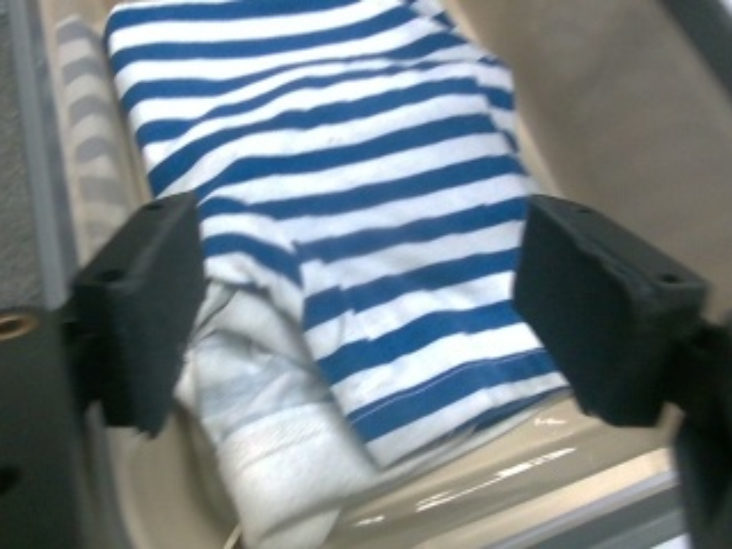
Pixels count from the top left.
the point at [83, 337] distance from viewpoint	2.8 in
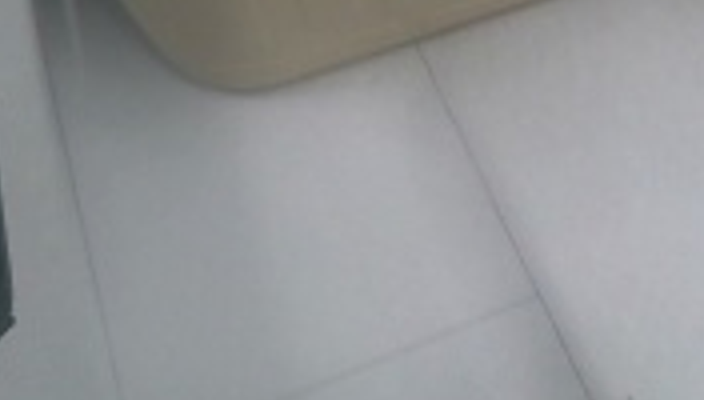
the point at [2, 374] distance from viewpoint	7.9 in
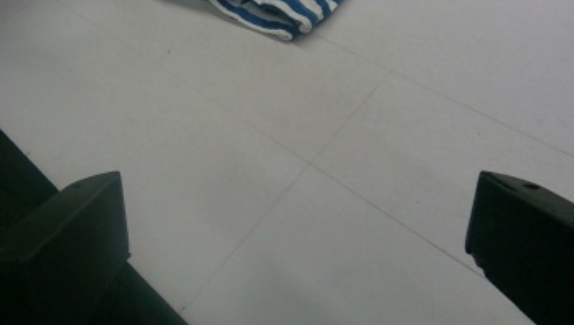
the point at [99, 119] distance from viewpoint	9.5 in
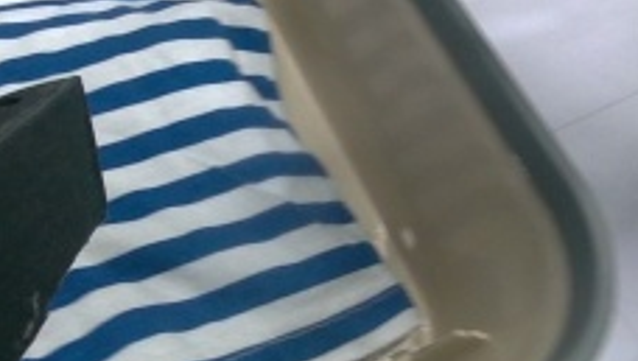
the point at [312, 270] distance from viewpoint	7.1 in
